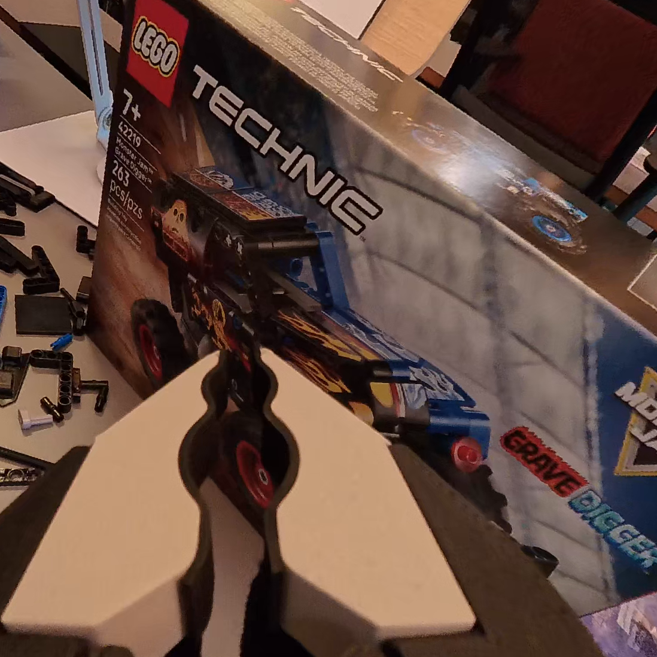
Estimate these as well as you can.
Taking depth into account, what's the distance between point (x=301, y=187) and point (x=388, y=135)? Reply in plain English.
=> The distance is about 3.2 cm.
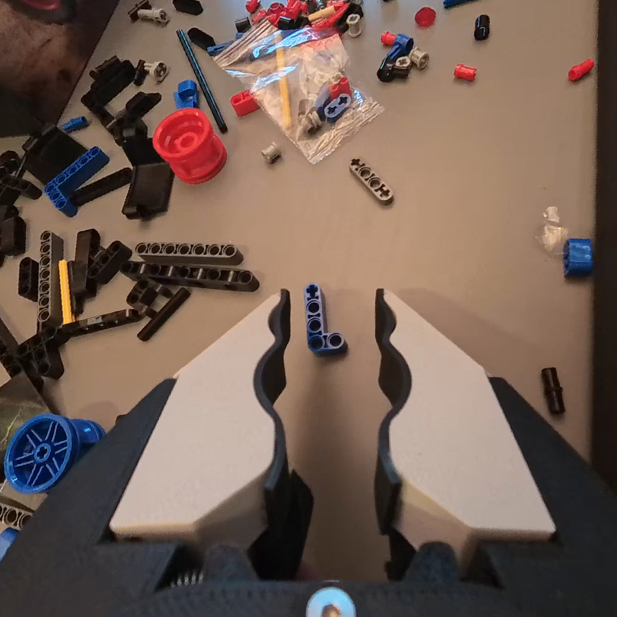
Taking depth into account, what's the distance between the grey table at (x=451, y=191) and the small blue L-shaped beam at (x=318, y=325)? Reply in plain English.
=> The distance is about 8.6 cm.
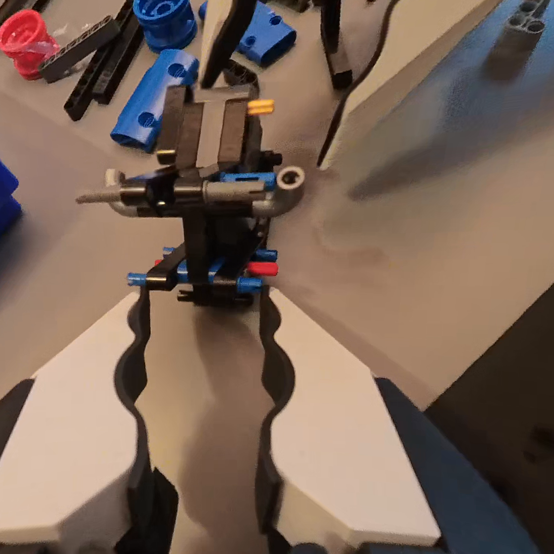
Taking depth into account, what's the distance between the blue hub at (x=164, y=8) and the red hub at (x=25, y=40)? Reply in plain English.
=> The distance is about 8.7 cm.
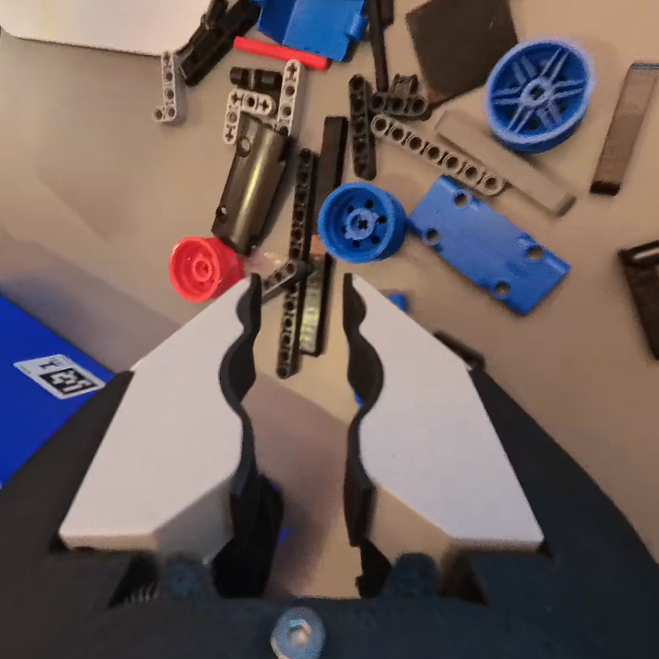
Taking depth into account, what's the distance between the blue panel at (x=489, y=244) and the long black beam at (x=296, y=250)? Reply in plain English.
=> The distance is about 8.0 cm.
